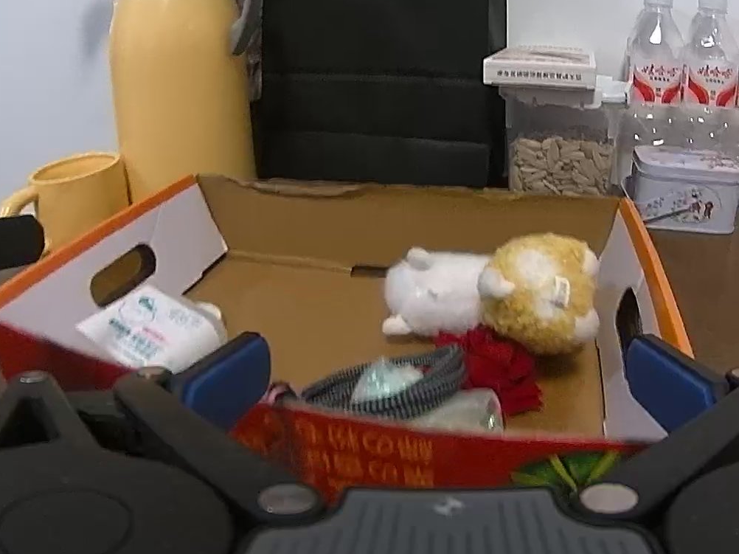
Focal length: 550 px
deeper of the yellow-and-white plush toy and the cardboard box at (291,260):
the cardboard box
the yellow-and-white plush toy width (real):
53 mm
